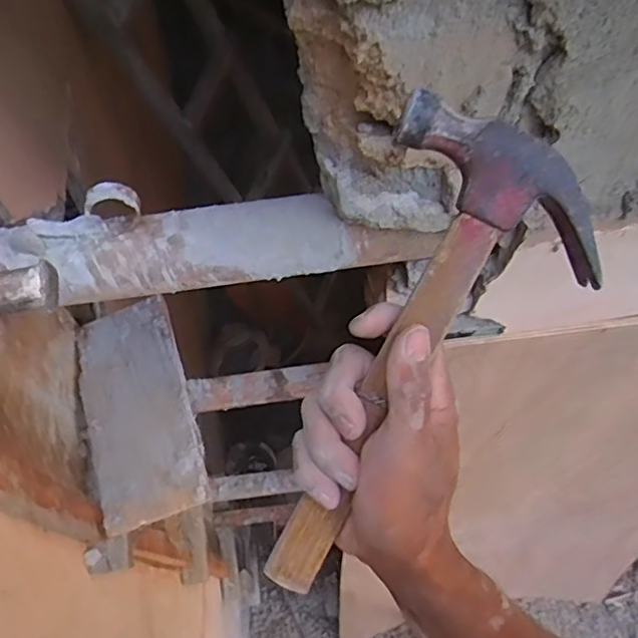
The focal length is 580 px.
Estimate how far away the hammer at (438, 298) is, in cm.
30.6
